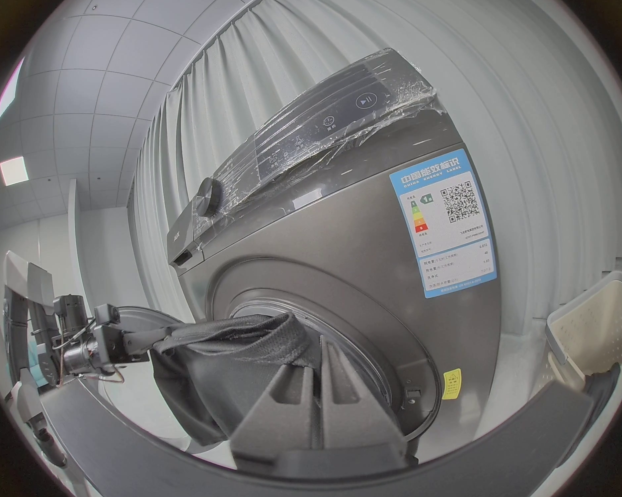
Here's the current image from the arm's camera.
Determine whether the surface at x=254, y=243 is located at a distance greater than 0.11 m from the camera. yes
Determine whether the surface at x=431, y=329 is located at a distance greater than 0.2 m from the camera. no
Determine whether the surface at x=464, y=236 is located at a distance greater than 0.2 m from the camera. no
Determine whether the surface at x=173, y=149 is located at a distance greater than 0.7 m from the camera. yes
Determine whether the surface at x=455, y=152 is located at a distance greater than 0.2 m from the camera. no
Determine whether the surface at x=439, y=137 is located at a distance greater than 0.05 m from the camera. yes
